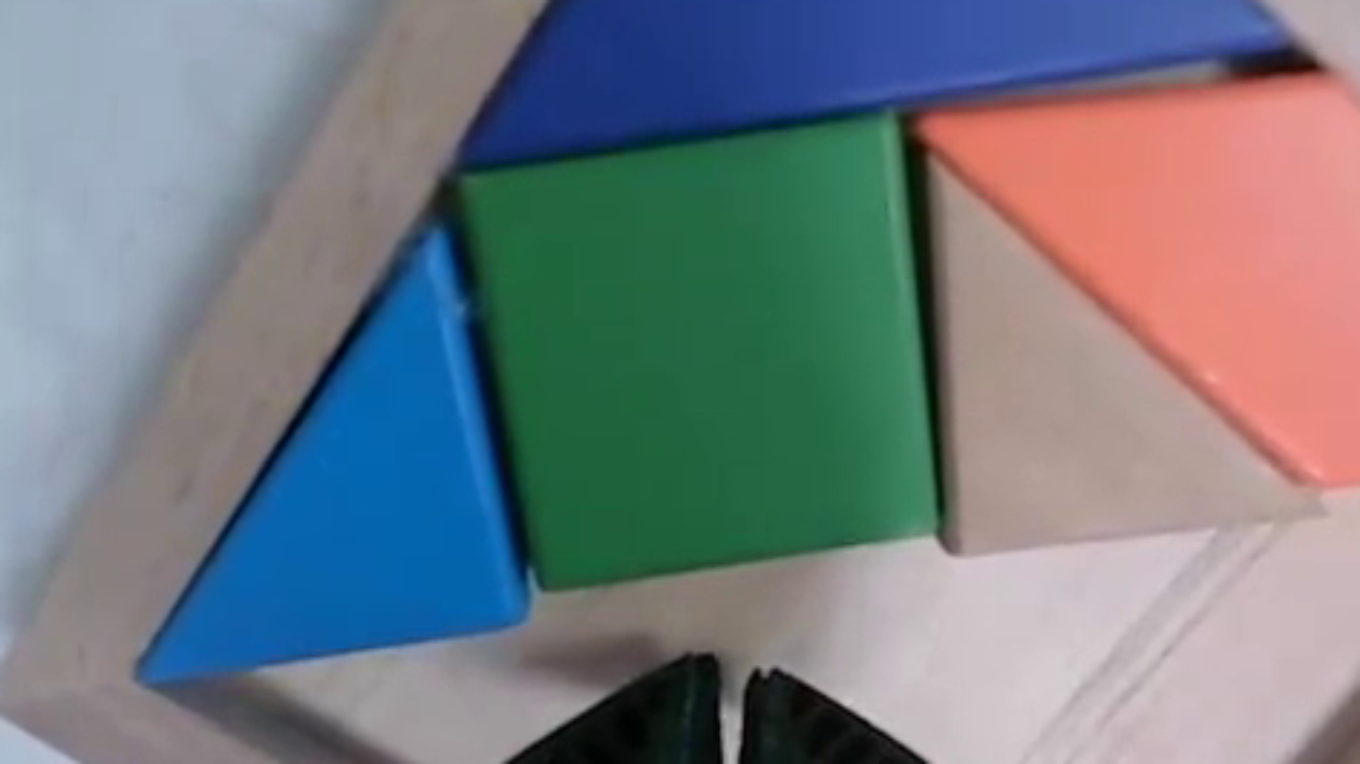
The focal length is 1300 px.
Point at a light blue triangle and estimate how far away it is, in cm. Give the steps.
Pixel: (370, 540)
Opposite edges: (281, 450), (525, 609)
Size in the image = √((525 - 281)² + (609 - 450)²) = 291 px
Real size ≈ 2.5 cm
Distance from the camera = focal length · real size / size in the image = 1300 · 2.5 / 291 = 11.2 cm
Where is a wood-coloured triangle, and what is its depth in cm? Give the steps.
Pixel: (1073, 439)
Opposite edges: (945, 535), (1126, 333)
Size in the image = √((1126 - 945)² + (535 - 333)²) = 271 px
Real size ≈ 2.4 cm
Distance from the camera = focal length · real size / size in the image = 1300 · 2.4 / 271 = 11.5 cm
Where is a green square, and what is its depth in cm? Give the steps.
Pixel: (701, 324)
Opposite edges: (501, 383), (920, 323)
Size in the image = √((920 - 501)² + (383 - 323)²) = 423 px
Real size ≈ 3.6 cm
Distance from the camera = focal length · real size / size in the image = 1300 · 3.6 / 423 = 11.1 cm
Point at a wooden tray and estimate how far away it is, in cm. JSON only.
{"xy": [1234, 722], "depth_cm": 13.3}
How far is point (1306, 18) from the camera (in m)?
0.108
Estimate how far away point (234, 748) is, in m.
0.123
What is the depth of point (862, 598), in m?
0.128
